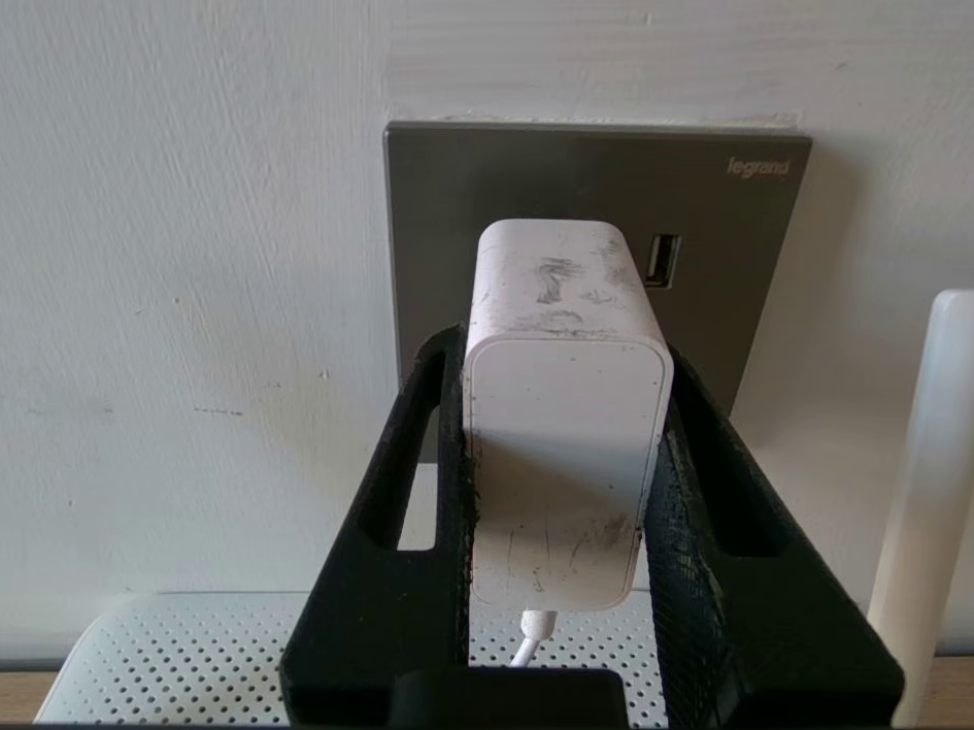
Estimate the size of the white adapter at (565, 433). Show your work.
Real size ≈ 7.4 cm
Edge pixels: (559, 609), (573, 220)
Size in the image = sqrt((573 - 559)^2 + (609 - 220)^2) = 389 px
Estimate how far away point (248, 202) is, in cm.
15.3
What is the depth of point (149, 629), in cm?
22.2
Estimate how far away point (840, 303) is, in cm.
17.5
